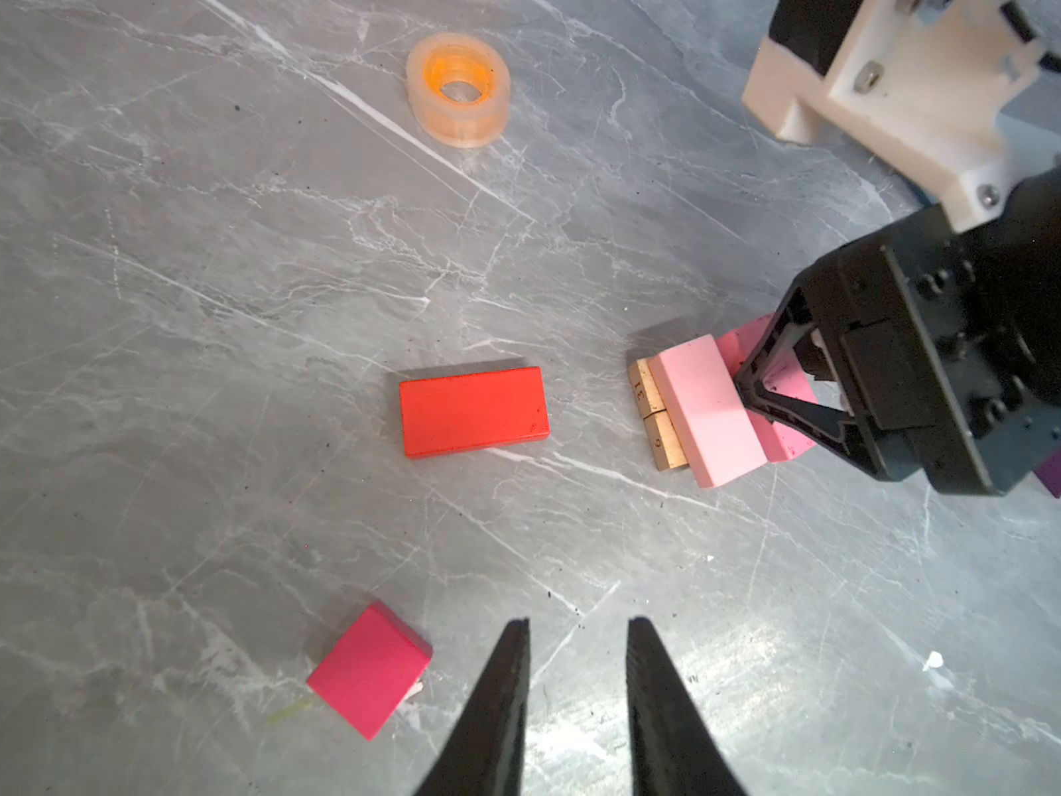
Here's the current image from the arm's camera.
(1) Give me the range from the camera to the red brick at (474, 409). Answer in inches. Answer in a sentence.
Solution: In this image, the depth of the red brick at (474, 409) is roughly 7.5 in.
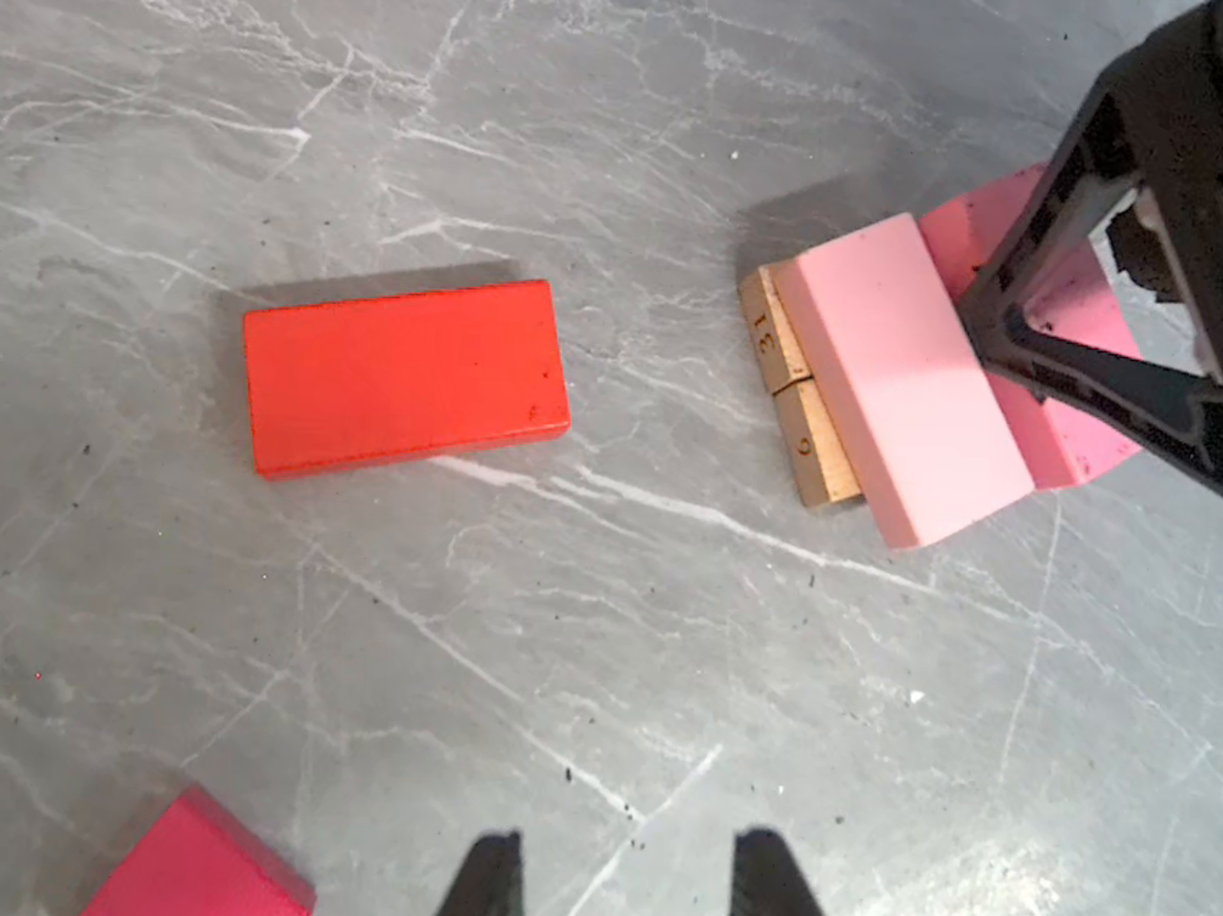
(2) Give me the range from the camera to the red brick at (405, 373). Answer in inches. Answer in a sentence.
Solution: In this image, the depth of the red brick at (405, 373) is roughly 7.4 in.
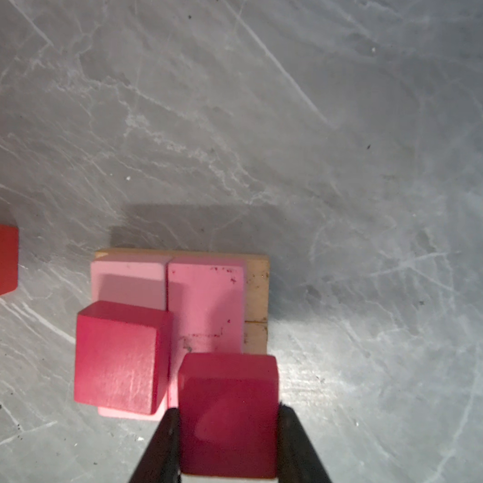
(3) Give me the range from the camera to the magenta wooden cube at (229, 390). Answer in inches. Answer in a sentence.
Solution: In this image, the depth of the magenta wooden cube at (229, 390) is roughly 3.5 in.
